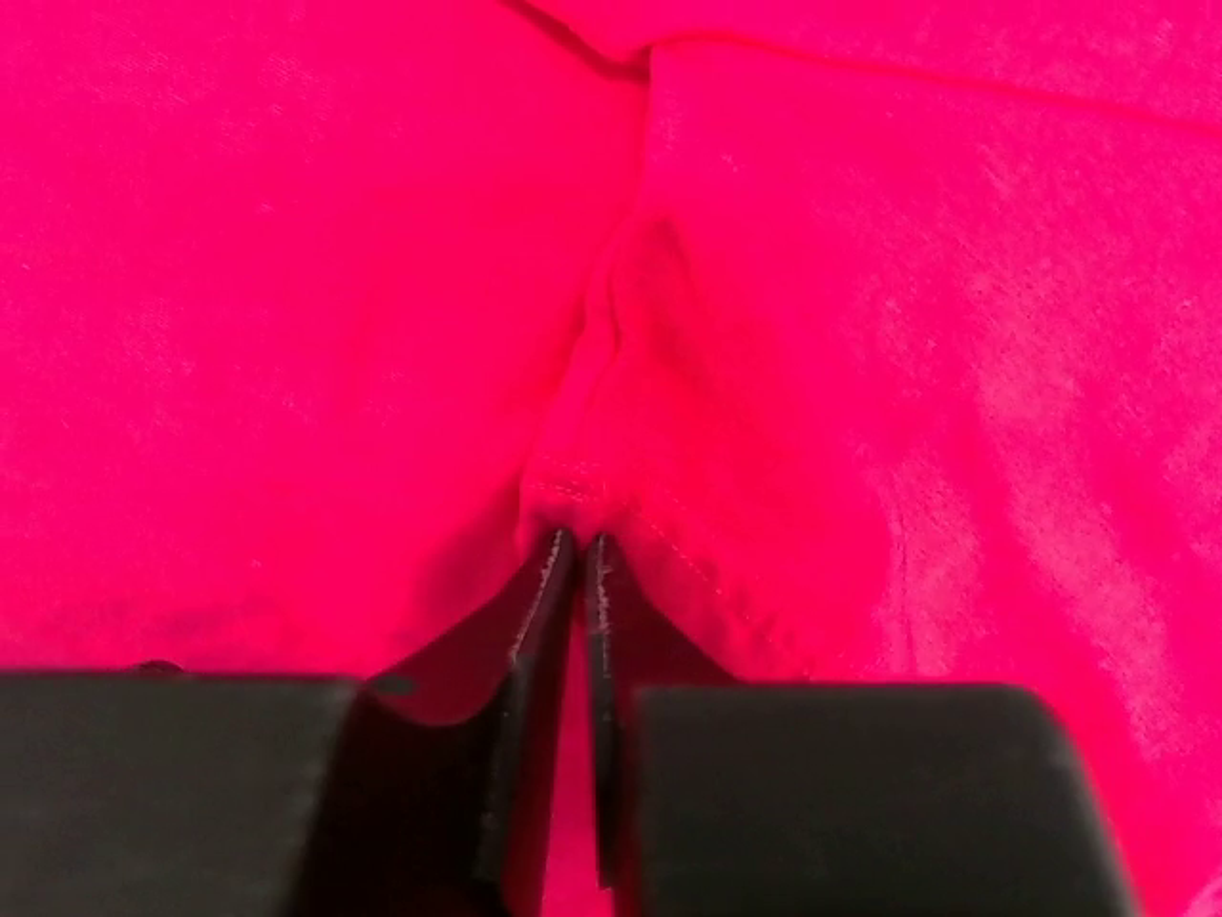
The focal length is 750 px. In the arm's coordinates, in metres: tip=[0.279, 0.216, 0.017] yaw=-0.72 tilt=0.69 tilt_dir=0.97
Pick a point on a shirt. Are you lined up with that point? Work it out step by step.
Shirt: pixel (955, 287)
Where the gripper would land if it went straight down: (579, 553)
Offset right in the picture ≈ 0.066 m
Offset up in the picture ≈ 0.052 m
Picture right, in the arm's axes = (cos(yaw), sin(yaw)) = (cos(-0.72), sin(-0.72)) = (0.752, -0.659)
Picture up, in the arm's axes = (-sin(yaw), cos(yaw)) = (0.659, 0.752)
Move = offset right × picture right + offset up × picture up = 0.066 × (0.752, -0.659) + 0.052 × (0.659, 0.752) = (0.084, -0.004) m
Target = tip + move = (0.279, 0.216) + (0.084, -0.004) = (0.363, 0.212) m
Length of the move = √(0.084² + (-0.004)²) = 0.084 m
Lined up (within 0.02 m)? 0.084 ≥ 0.02, so no
